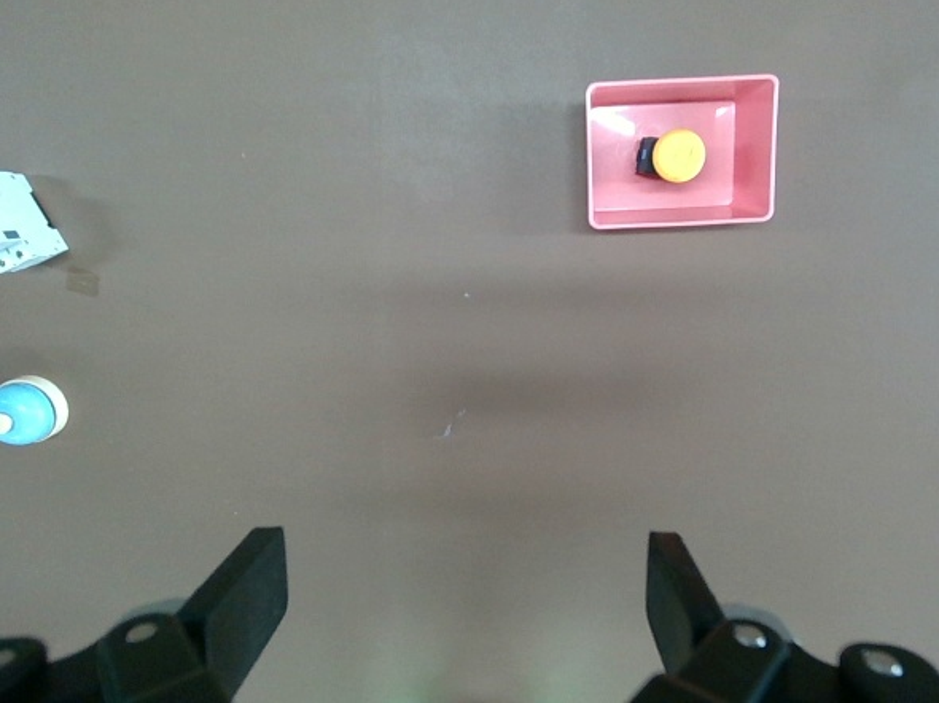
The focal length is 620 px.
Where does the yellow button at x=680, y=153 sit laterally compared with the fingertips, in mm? Something like 138 mm right.
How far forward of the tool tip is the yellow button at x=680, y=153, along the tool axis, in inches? 12.3 in forward.
